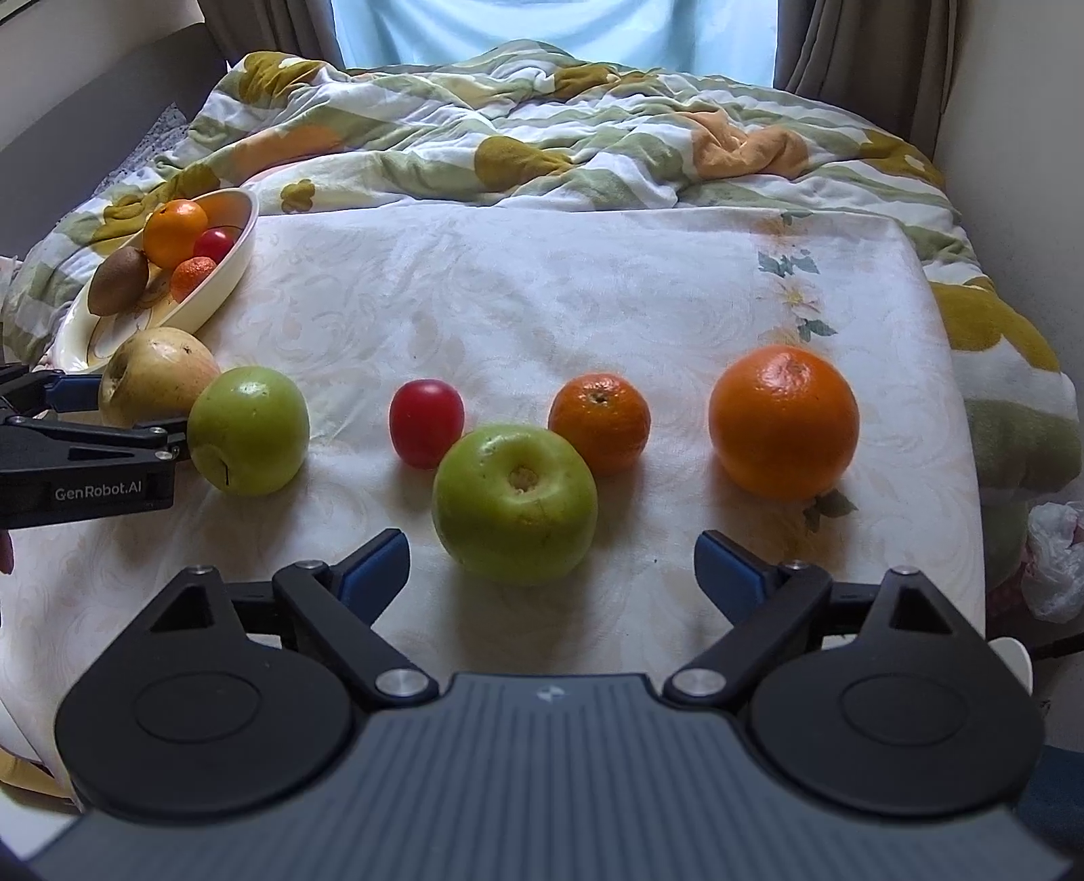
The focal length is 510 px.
Held up as a printed transparency and seen from its printed side, which side of the green apple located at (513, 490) would the orange located at (780, 411) be on, right or left? Format: JSON
=> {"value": "right"}
From the camera's view, is it untrue that the red tomato located at (427, 408) is not to the left of the orange located at (780, 411)? Format: JSON
=> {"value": "yes"}
